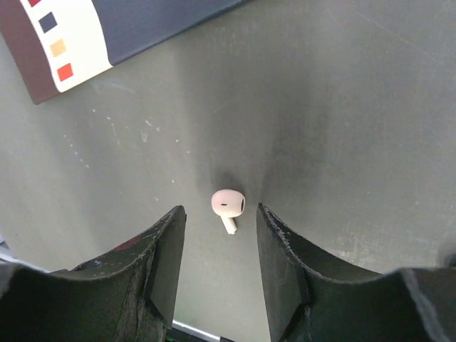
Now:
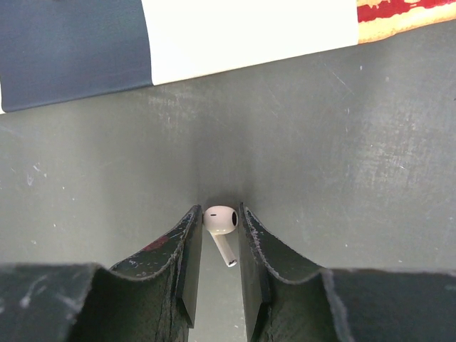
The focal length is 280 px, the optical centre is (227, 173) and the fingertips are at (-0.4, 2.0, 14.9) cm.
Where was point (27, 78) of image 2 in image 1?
[127, 19]
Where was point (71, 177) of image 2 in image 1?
[183, 128]
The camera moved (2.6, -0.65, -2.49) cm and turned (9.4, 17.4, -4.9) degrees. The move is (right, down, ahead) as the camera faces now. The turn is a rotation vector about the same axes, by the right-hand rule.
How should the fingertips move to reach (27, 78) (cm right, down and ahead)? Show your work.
Match in image 1: (127, 19)
Lens distortion: small
With the camera's turn undone = (127, 19) rotated by (-9.4, -17.4, 4.9) degrees = (43, 43)
Shift in y = 43 − 78 = -35 px
Pixels from centre = 43 − 173 = -130 px
Depth = (focal length × move down − pixels from centre × move ahead) / shift = (280 × (-0.65) − (-130) × (-2.49)) / (-35) = (-182 − 323.7) / (-35) = -505.7 / (-35) = 14.4 cm
Right of the camera ≈ -10.4 cm
Down from the camera ≈ -5.0 cm
Offset = (right, down, depth) − fingertips = (-10.4, -5.0, 14.4) − (-0.4, 2.0, 14.9) = (-10.0, -7.0, -0.5) cm
Between the fingers? no
